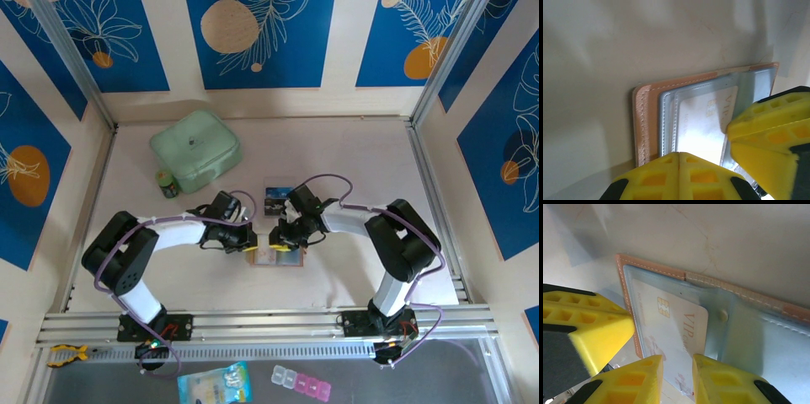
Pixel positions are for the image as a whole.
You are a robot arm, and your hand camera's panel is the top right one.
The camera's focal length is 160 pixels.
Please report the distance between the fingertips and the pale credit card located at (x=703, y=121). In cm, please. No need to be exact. About 3 cm
